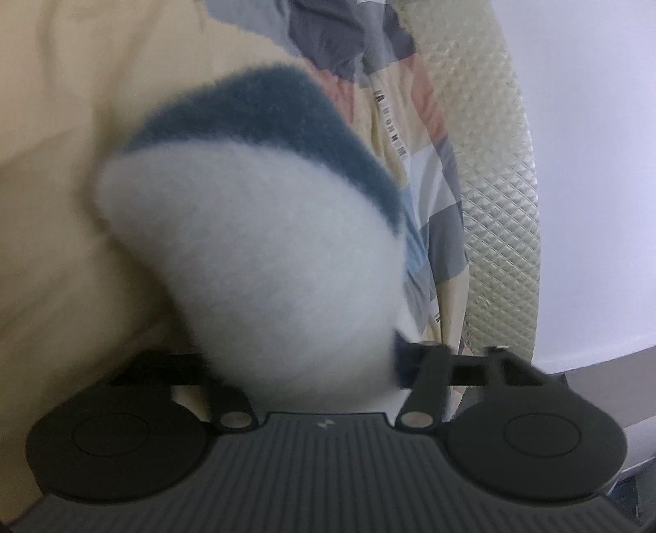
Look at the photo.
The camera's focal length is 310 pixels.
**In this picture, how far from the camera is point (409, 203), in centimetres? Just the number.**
64.3

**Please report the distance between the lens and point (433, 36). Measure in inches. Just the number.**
32.4

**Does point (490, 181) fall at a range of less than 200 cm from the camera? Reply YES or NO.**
YES.

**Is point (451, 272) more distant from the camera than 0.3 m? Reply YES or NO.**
YES.

